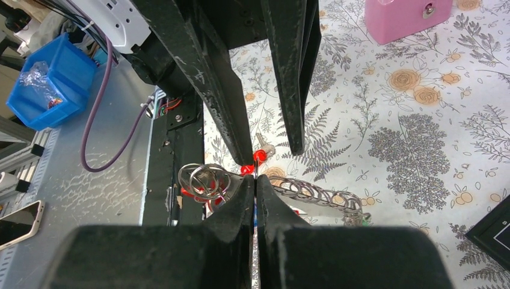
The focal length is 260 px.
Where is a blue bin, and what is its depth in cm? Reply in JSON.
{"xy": [71, 66], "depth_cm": 71.0}
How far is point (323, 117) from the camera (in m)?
0.396
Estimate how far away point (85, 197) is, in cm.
53.2
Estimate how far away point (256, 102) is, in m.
0.467
